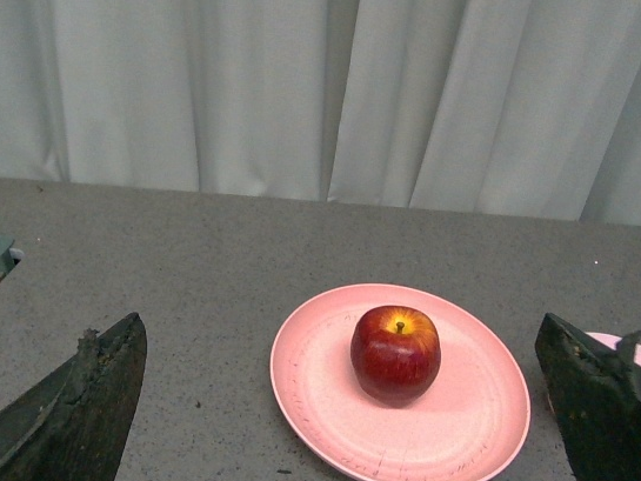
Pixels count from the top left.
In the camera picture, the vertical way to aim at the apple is down.
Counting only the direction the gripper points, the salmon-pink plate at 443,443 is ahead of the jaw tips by 17 centimetres.
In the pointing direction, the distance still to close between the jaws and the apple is 21 centimetres.
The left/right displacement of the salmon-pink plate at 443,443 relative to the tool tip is 11 centimetres right.
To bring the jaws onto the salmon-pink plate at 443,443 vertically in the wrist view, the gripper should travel 27 centimetres down.
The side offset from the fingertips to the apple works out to 7 centimetres right.
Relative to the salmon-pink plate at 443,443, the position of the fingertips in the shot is higher.
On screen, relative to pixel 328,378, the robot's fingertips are higher.
